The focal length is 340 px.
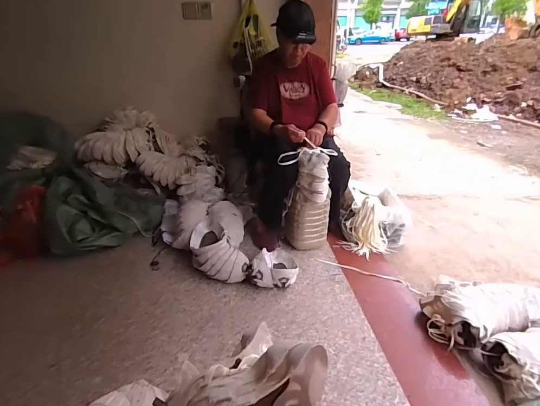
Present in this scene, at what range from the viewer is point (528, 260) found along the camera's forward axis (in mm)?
1596

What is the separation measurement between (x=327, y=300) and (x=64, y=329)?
2.981ft

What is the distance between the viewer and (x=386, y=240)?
1.590 metres

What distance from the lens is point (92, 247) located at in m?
1.486

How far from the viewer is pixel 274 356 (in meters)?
0.441

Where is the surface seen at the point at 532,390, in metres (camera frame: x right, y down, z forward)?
(0.710, 0.507, 0.925)

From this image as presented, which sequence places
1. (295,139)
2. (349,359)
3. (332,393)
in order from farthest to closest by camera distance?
(295,139), (349,359), (332,393)

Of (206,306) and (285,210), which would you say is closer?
(206,306)

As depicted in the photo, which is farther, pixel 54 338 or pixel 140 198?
pixel 140 198

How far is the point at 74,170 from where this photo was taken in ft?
5.217

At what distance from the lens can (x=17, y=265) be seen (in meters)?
1.297

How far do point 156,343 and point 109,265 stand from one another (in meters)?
0.487

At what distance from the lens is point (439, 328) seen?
109.8cm

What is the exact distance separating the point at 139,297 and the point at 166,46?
1.488 m

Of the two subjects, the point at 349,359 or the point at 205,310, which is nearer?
the point at 349,359

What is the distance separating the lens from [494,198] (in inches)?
91.85

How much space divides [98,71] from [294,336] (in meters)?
1.716

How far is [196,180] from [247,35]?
0.815 m

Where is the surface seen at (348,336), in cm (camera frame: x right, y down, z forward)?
(26.3, 44.6, 114.5)

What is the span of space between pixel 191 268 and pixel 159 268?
13.0 cm

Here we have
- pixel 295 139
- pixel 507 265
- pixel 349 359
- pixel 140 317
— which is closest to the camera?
pixel 349 359

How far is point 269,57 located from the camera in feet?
5.098

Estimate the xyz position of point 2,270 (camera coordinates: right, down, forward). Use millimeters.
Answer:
(-999, 250, 1275)
